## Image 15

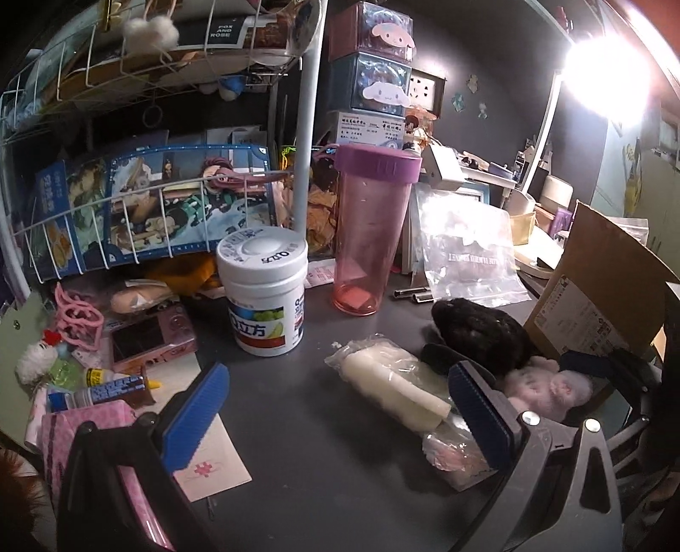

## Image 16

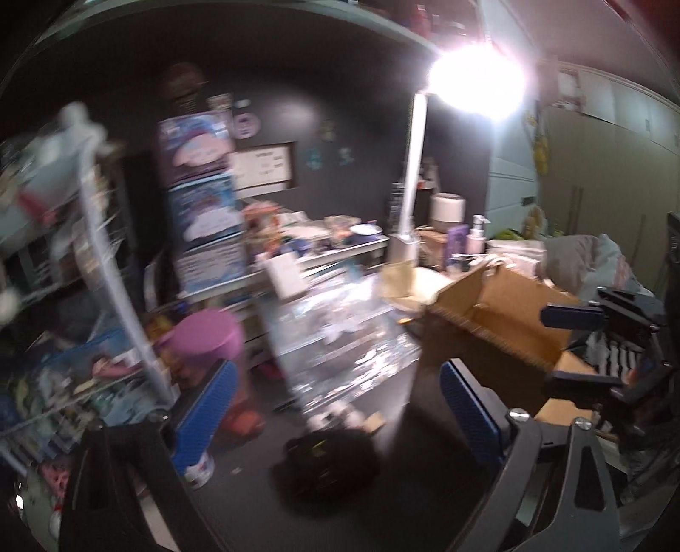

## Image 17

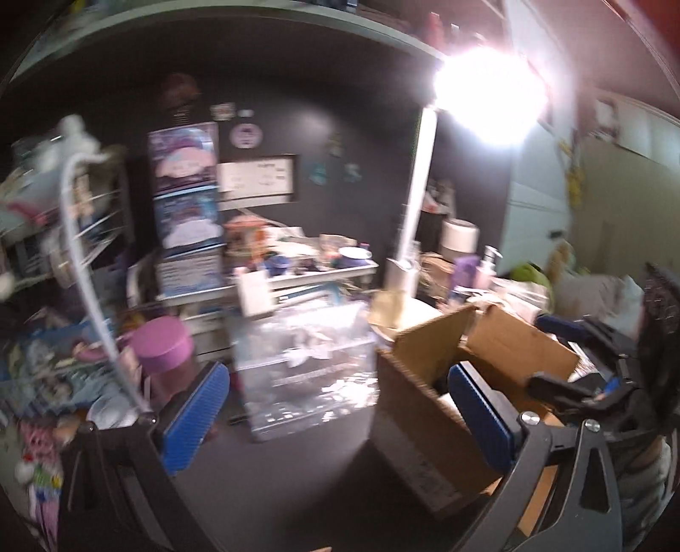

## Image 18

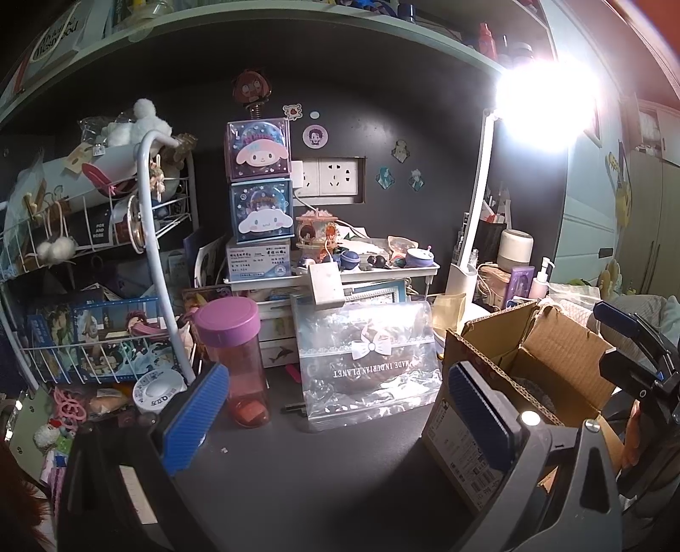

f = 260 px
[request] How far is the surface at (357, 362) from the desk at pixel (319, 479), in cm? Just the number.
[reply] 17.2
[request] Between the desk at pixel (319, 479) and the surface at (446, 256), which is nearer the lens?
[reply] desk at pixel (319, 479)
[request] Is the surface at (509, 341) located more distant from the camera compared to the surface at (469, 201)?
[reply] No
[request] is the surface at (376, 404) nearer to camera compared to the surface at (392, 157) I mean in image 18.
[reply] Yes
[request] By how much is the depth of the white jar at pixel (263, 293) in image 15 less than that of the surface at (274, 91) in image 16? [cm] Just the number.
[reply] 21.3
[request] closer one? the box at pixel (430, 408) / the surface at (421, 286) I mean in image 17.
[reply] box at pixel (430, 408)
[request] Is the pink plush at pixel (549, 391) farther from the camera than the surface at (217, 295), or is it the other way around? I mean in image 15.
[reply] surface at (217, 295)
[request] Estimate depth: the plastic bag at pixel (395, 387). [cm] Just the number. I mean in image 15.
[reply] 17.1
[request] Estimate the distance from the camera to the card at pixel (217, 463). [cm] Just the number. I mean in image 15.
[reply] 13.3
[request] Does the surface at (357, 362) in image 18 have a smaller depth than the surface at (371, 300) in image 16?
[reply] Yes
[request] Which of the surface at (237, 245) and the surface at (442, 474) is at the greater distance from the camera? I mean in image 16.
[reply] surface at (237, 245)
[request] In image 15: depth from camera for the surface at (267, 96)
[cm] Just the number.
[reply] 33.2
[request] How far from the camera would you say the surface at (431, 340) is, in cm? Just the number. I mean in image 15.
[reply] 25.8
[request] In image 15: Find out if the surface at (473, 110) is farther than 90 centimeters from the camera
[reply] No
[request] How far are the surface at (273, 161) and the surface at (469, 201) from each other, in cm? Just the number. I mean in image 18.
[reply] 51.8
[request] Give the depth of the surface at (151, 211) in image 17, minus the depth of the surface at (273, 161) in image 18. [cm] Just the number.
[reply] 5.2
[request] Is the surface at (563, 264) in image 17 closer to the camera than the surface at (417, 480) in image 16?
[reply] No
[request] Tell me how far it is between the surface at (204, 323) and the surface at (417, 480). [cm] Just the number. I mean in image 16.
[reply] 29.2
